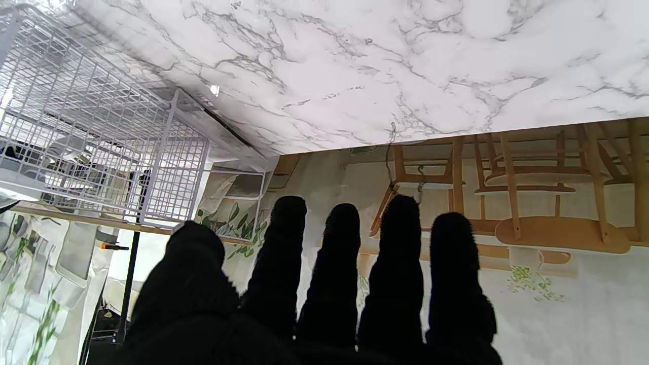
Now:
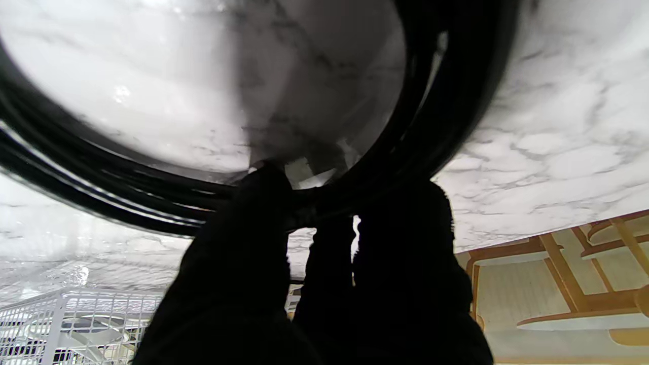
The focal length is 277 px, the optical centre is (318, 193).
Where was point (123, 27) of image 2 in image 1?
out of view
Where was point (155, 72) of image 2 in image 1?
out of view
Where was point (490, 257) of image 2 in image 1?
[410, 181]
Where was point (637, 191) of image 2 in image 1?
[520, 90]
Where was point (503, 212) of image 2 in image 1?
[426, 76]
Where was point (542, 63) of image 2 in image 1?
out of view
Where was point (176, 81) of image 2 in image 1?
out of view
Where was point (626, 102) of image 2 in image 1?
out of view
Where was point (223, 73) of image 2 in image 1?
out of view
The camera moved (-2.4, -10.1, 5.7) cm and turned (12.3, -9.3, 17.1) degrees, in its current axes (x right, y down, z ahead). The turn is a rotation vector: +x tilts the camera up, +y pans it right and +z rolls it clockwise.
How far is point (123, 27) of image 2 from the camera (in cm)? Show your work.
Match in image 1: out of view, so can't triangulate
Depth by eye ~ 5.8 cm
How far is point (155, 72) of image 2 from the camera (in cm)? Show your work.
Match in image 1: out of view, so can't triangulate
Depth by eye ~ 6.9 cm
